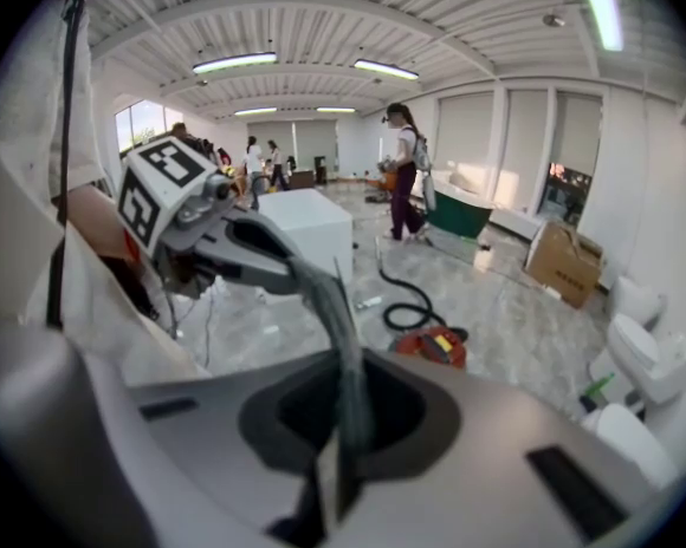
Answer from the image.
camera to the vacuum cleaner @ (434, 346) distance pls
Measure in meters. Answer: About 0.53 m
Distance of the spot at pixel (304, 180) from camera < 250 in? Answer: Yes
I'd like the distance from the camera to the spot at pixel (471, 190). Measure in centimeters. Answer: About 304 cm
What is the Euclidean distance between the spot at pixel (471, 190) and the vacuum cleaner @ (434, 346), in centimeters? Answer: About 405 cm
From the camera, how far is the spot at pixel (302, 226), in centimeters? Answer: About 115 cm
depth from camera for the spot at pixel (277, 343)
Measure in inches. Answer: About 43 in
